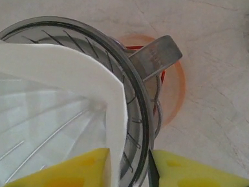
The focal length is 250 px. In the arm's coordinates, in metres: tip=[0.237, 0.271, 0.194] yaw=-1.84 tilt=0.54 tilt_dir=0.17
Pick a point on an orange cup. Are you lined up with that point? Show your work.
Orange cup: at (173, 84)
Where the gripper would land: (141, 146)
Gap right in the picture: about 0.002 m
Gap up in the picture: about 0.020 m
Picture right, in the arm's axes = (cos(yaw), sin(yaw)) = (cos(-1.84), sin(-1.84)) = (-0.266, -0.964)
Picture up, in the arm's axes = (-sin(yaw), cos(yaw)) = (0.964, -0.266)
Move = gap right * picture right + gap up * picture up = 0.002 * (-0.266, -0.964) + 0.020 * (0.964, -0.266) = (0.019, -0.007) m
Goal = tip + move = (0.237, 0.271) + (0.019, -0.007) = (0.256, 0.264) m
Length of the move = sqrt(0.019^2 + (-0.007)^2) = 0.02025 m
Lined up (within 0.02 m)? 0.02025 >= 0.02, so no
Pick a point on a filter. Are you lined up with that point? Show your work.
Filter: at (45, 72)
Where the gripper would land: (141, 146)
Gap right in the picture: about -0.044 m
Gap up in the picture: about 0.033 m
Picture right, in the arm's axes = (cos(yaw), sin(yaw)) = (cos(-1.84), sin(-1.84)) = (-0.266, -0.964)
Picture up, in the arm's axes = (-sin(yaw), cos(yaw)) = (0.964, -0.266)
Move = gap right * picture right + gap up * picture up = -0.044 * (-0.266, -0.964) + 0.033 * (0.964, -0.266) = (0.044, 0.034) m
Goal = tip + move = (0.237, 0.271) + (0.044, 0.034) = (0.281, 0.305) m
Length of the move = sqrt(0.044^2 + 0.034^2) = 0.056 m
Lined up (within 0.02 m)? 0.056 >= 0.02, so no
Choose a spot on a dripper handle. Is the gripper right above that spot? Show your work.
Dripper handle: at (155, 54)
Where the gripper would land: (141, 146)
Gap right in the picture: about 0.005 m
Gap up in the picture: about 0.042 m
Picture right, in the arm's axes = (cos(yaw), sin(yaw)) = (cos(-1.84), sin(-1.84)) = (-0.266, -0.964)
Picture up, in the arm's axes = (-sin(yaw), cos(yaw)) = (0.964, -0.266)
Move = gap right * picture right + gap up * picture up = 0.005 * (-0.266, -0.964) + 0.042 * (0.964, -0.266) = (0.039, -0.016) m
Goal = tip + move = (0.237, 0.271) + (0.039, -0.016) = (0.276, 0.255) m
Length of the move = sqrt(0.039^2 + (-0.016)^2) = 0.042 m
Lined up (within 0.02 m)? 0.042 >= 0.02, so no
